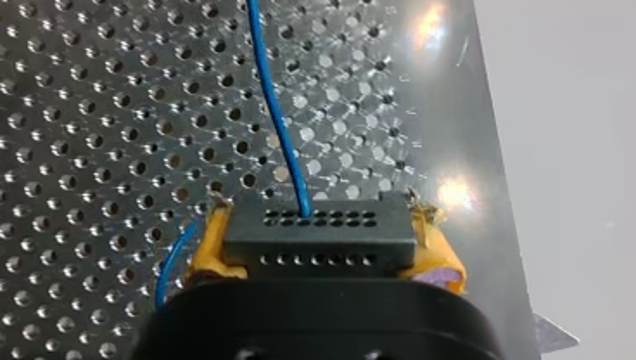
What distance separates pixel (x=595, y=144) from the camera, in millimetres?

It's roughly 365 millimetres from the lens.

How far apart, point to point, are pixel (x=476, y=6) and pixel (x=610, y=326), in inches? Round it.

Around 10 inches, point to point.

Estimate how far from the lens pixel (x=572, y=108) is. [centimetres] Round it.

I'd say 36 centimetres.

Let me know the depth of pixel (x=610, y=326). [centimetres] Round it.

Approximately 37 centimetres.

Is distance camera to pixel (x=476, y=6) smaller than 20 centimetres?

no

